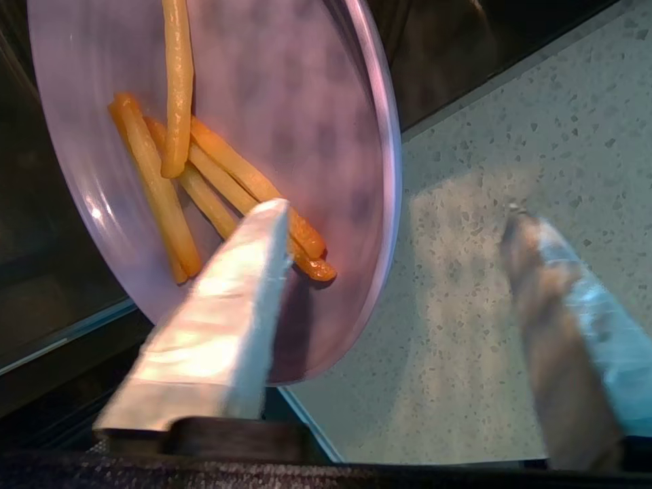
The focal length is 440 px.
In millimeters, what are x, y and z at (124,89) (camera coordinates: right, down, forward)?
(-91, -70, 203)

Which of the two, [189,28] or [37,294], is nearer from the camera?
[189,28]

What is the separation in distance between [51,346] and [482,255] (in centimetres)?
26.2

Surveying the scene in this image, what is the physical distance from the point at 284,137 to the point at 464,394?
0.589 feet

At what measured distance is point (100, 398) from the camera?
0.932ft

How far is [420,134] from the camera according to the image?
0.215 m

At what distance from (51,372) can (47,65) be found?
0.587 feet

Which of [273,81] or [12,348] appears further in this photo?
[12,348]

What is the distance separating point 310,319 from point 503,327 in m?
0.115

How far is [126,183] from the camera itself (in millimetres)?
220

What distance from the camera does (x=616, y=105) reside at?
16.2 cm

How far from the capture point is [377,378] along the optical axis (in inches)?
11.18

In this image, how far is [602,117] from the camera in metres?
0.166

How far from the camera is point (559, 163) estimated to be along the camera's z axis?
181 mm

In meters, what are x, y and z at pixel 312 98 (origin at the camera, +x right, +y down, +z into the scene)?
(-0.005, -0.050, 0.151)

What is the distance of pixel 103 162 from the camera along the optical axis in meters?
0.216

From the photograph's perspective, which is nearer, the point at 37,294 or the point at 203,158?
the point at 203,158
